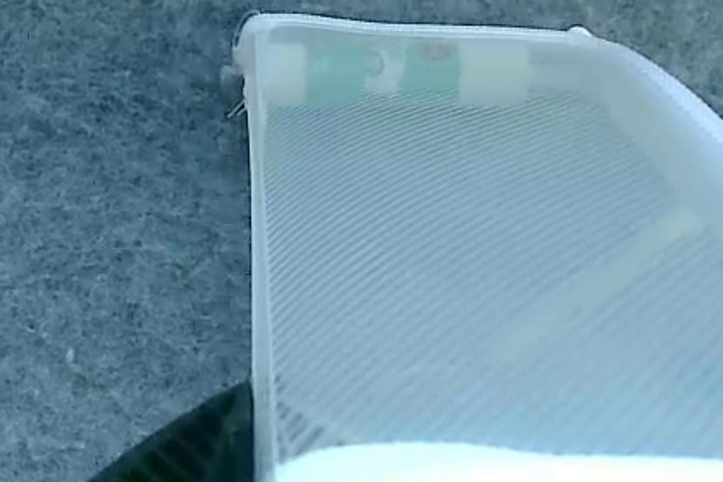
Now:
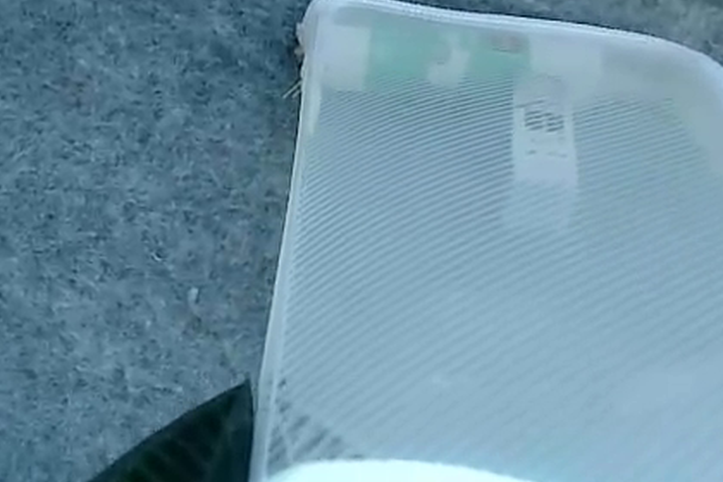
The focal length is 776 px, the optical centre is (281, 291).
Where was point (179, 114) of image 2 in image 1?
[17, 192]
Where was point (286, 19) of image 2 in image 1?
[92, 81]
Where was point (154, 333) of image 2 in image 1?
[45, 400]
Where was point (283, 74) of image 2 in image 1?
[102, 131]
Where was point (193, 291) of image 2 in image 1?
[70, 352]
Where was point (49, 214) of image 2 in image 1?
out of view
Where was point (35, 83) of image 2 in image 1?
out of view
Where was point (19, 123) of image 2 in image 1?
out of view
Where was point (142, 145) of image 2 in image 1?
out of view
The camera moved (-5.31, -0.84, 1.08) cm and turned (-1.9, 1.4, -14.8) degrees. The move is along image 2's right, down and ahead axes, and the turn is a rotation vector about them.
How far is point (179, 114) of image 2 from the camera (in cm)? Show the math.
In image 1: (17, 192)
Lens distortion: small
With the camera's turn undone = (17, 192) rotated by (1.9, -1.4, 14.8) degrees = (32, 97)
Disparity in x = 32 - 179 = -147 px
Pixels from centre = 32 - 281 = -249 px
Depth = (focal length × move right - pixels from centre × move ahead) / disparity = (776 × (-5.31) - (-249) × 1.08) / (-147) = (-4120.56 - (-268.92)) / (-147) = -3851.64 / (-147) = 26.2 cm
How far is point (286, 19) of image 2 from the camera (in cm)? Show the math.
In image 1: (92, 81)
Lens distortion: small
With the camera's turn undone = (92, 81) rotated by (1.9, -1.4, 14.8) degrees = (134, 8)
Disparity in x = 134 - 286 = -152 px
Pixels from centre = 134 - 281 = -147 px
Depth = (focal length × move right - pixels from centre × move ahead) / disparity = (776 × (-5.31) - (-147) × 1.08) / (-152) = (-4120.56 - (-158.76)) / (-152) = -3961.8 / (-152) = 26.1 cm
